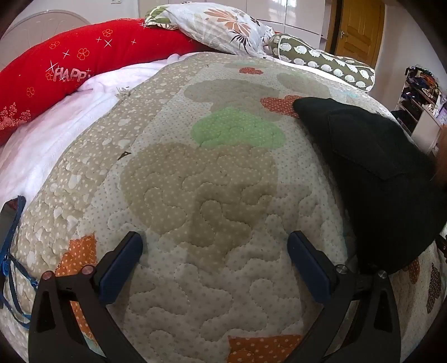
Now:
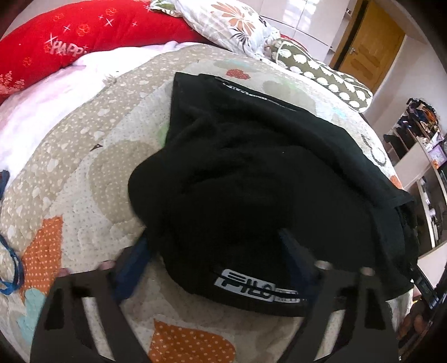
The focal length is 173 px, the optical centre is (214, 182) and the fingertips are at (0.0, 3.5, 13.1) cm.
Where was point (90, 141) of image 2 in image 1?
[116, 150]
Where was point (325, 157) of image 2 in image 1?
[351, 137]
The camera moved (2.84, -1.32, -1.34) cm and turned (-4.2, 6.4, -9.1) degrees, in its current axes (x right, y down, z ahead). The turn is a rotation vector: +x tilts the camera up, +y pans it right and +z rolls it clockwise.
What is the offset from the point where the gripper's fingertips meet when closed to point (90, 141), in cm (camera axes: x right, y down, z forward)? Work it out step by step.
Same point in image 1: (116, 150)
Lens distortion: too large to triangulate
Depth by eye ≈ 14.9 cm
Right of the camera ≈ -13.6 cm
Down from the camera ≈ -4.5 cm
Offset = (right, down, depth) - fingertips = (-13.6, -4.5, 14.9) - (0.0, 3.5, 13.1) = (-13.6, -8.0, 1.8) cm
Is that point where the fingertips would close? no
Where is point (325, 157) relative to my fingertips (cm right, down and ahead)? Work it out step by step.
Same point in image 1: (351, 137)
Lens distortion: too large to triangulate
Depth by eye ≈ 17.2 cm
Right of the camera ≈ 13.2 cm
Down from the camera ≈ -3.0 cm
Offset = (right, down, depth) - fingertips = (13.2, -3.0, 17.2) - (0.0, 3.5, 13.1) = (13.2, -6.5, 4.1) cm
Is that point where the fingertips would close? no
